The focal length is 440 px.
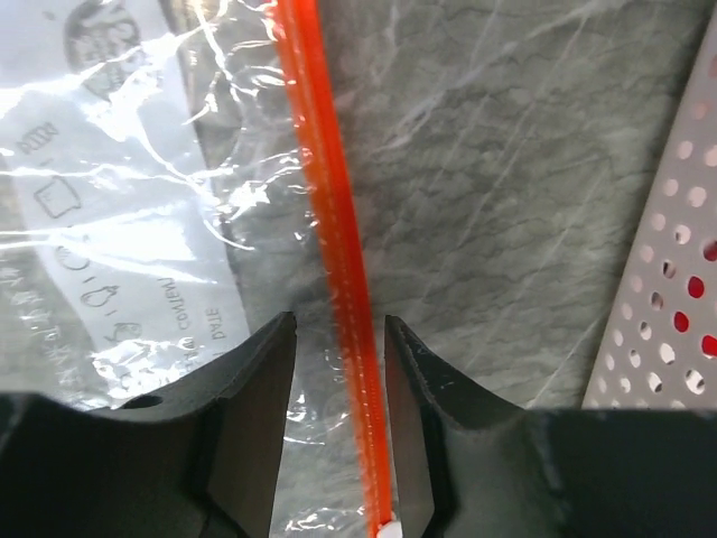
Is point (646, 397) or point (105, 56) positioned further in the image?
point (646, 397)

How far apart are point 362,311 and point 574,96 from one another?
0.313 feet

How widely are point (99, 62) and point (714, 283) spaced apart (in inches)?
6.57

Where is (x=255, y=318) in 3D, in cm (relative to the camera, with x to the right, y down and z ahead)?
(-3.5, 1.6, 15.3)

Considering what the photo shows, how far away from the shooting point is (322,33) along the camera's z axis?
11.6 cm

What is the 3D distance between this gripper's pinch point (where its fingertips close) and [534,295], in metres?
0.08

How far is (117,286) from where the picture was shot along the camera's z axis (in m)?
0.14

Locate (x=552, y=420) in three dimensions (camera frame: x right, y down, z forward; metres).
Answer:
(0.015, 0.011, 0.032)

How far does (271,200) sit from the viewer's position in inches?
5.27

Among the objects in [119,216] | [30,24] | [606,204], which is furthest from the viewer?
[606,204]

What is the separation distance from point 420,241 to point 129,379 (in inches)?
4.53

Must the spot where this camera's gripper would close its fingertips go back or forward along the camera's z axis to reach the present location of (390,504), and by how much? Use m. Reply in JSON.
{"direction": "forward", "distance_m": 0.060}

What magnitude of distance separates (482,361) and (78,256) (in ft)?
0.49

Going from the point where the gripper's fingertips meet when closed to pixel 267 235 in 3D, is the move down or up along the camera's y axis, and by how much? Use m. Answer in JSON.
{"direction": "up", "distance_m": 0.029}

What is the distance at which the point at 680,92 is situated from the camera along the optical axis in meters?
0.14

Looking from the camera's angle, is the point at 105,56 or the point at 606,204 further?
the point at 606,204

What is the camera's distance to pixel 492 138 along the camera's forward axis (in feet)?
0.44

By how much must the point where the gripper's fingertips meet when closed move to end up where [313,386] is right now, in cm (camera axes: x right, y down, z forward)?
(-1.1, 2.7, 2.0)

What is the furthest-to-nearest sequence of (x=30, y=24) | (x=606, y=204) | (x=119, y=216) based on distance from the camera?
1. (x=606, y=204)
2. (x=119, y=216)
3. (x=30, y=24)

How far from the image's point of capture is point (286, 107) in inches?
4.81

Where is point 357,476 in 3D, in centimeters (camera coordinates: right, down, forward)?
(0.0, 9.3, 19.8)

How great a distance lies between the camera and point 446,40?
0.397 ft

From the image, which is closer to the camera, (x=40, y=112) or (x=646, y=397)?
(x=40, y=112)

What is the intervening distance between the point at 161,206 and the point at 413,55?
0.279 feet

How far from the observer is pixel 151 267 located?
139 millimetres

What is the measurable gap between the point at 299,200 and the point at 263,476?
0.08m

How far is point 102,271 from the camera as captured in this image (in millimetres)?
137
